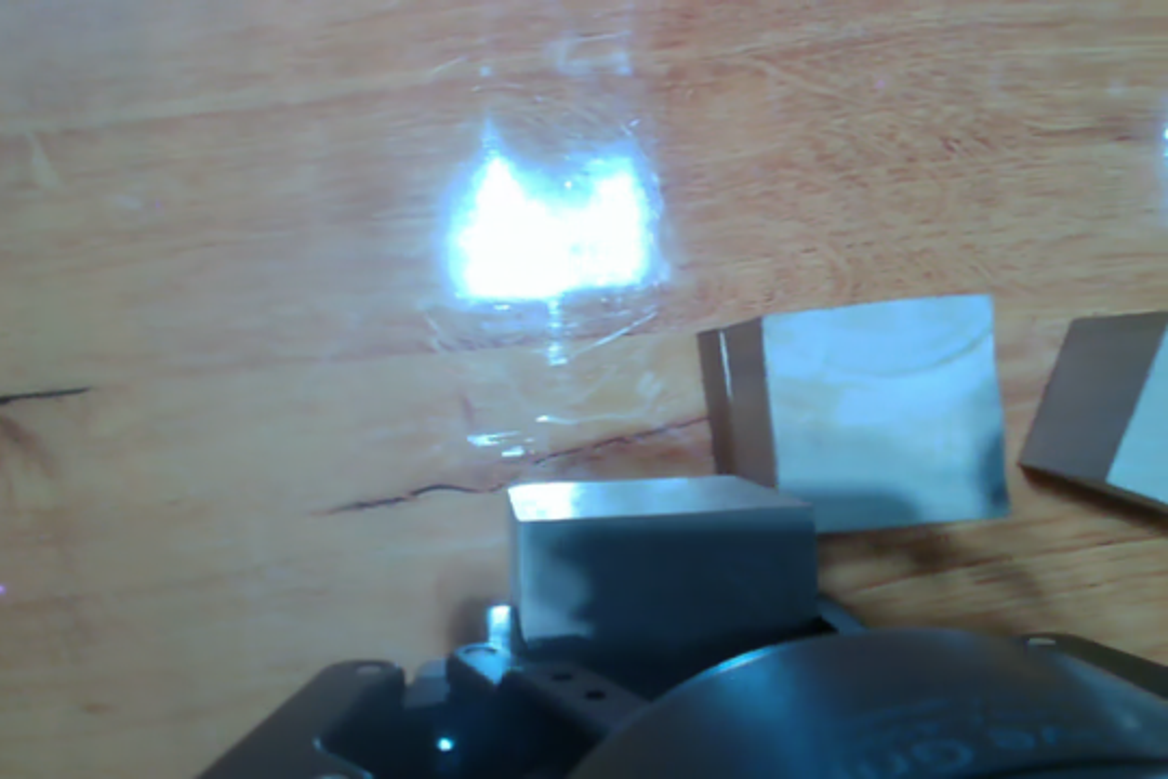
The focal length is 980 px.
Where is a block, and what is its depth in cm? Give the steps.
Position in the image: (853, 390)
Edge pixels: (844, 307), (864, 529)
Size in pixels = √((864 − 844)² + (529 − 307)²) = 223 px
True size ≈ 5.7 cm
Depth = focal length × true size ÷ size in pixels = 980 × 5.7 ÷ 223 = 25.0 cm
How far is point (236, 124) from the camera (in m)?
0.382
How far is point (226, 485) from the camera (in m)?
0.388
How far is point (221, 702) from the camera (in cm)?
39.1
